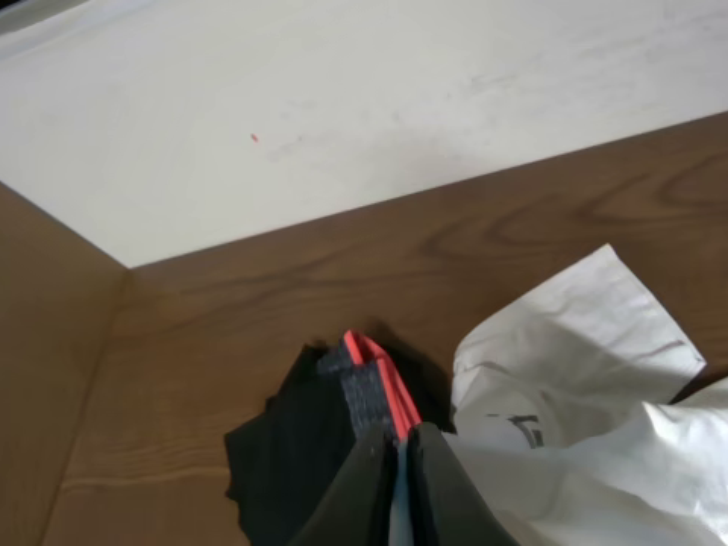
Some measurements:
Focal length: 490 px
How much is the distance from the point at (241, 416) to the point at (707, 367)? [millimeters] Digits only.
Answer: 516
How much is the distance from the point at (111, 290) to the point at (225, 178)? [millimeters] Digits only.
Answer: 300
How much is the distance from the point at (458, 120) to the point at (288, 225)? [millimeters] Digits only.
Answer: 308
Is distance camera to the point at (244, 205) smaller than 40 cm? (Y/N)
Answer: N
